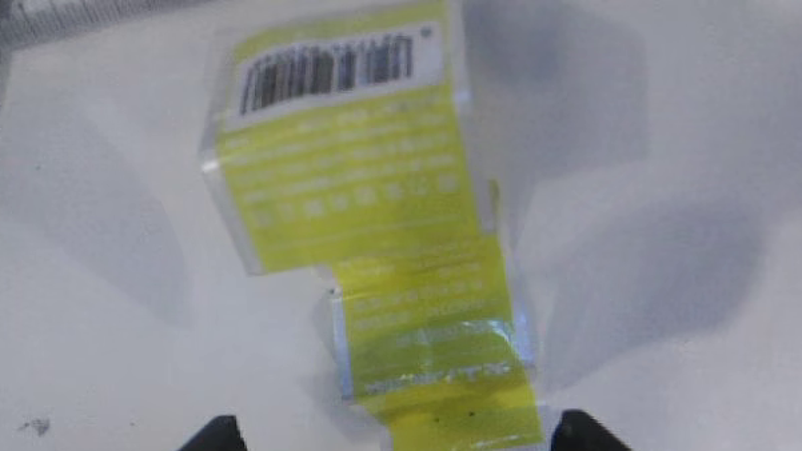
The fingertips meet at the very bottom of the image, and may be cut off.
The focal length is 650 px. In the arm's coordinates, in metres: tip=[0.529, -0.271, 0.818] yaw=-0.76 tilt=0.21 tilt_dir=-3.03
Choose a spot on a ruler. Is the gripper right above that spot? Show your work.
Ruler: at (3, 26)
Going straight down, the gripper lands at: (398, 401)
Gap right in the picture ≈ -0.071 m
Gap up in the picture ≈ 0.064 m
Picture right, in the arm's axes = (cos(yaw), sin(yaw)) = (cos(-0.76), sin(-0.76)) = (0.725, -0.689)
Picture up, in the arm's axes = (-sin(yaw), cos(yaw)) = (0.689, 0.725)
Move = gap right × picture right + gap up × picture up = -0.071 × (0.725, -0.689) + 0.064 × (0.689, 0.725) = (-0.007, 0.095) m
Target = tip + move = (0.529, -0.271) + (-0.007, 0.095) = (0.522, -0.176) m
Length of the move = √((-0.007)² + 0.095²) = 0.095 m
Lined up (within 0.02 m)? 0.095 ≥ 0.02, so no
